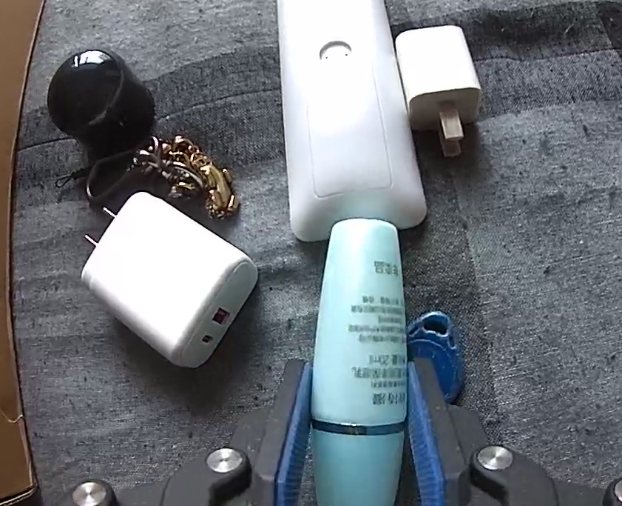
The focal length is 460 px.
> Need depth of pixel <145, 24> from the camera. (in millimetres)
Pixel <145, 24> sits about 196 millimetres away.
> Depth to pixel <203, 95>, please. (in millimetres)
Around 180 millimetres.
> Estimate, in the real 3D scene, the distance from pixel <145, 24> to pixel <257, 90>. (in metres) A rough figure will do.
My estimate is 0.08 metres.
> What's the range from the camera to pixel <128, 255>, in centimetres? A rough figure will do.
15 centimetres or so.
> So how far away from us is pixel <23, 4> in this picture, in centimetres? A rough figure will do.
The camera is 19 centimetres from pixel <23, 4>.
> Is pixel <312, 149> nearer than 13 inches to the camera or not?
Yes
